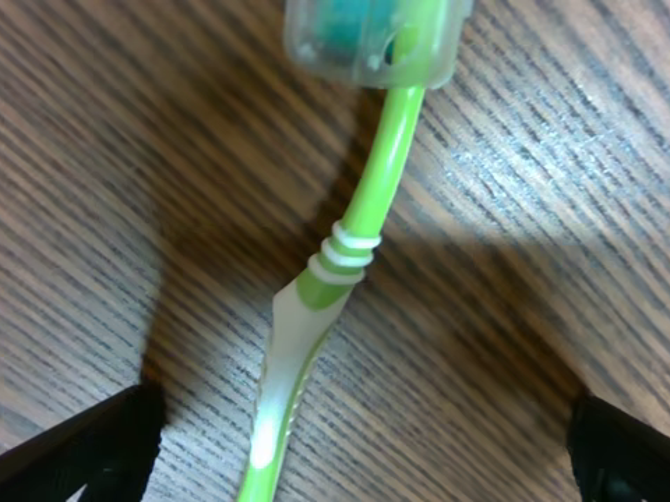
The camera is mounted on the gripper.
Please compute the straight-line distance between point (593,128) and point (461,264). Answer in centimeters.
3.2

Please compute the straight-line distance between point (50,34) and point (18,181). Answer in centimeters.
2.7

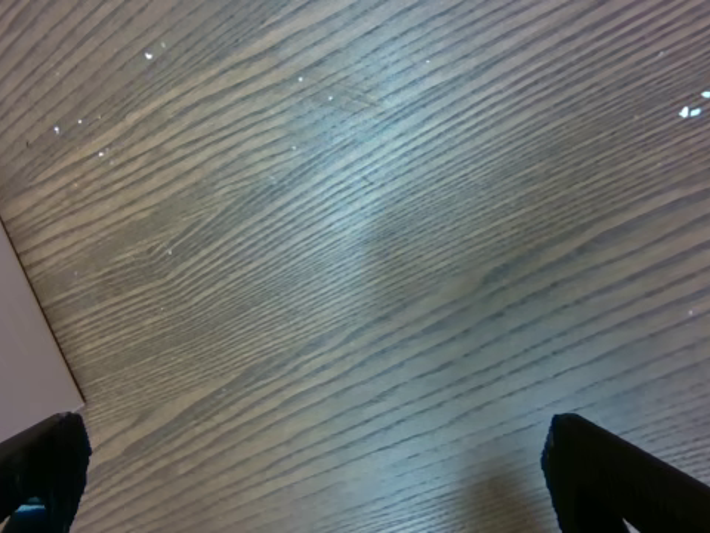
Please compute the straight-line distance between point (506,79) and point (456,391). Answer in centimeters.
16.0

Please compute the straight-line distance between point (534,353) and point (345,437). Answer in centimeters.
11.5

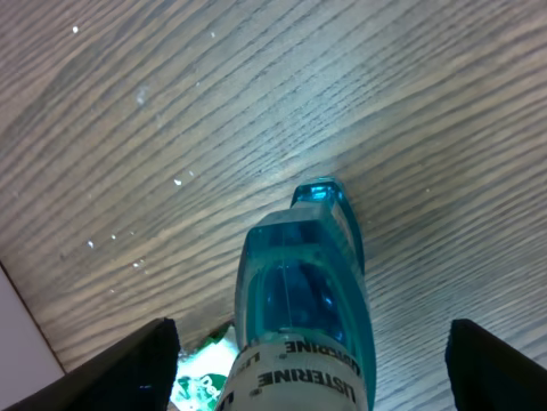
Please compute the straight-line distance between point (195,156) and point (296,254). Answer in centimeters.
15.9

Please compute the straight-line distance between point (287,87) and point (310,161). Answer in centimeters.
4.5

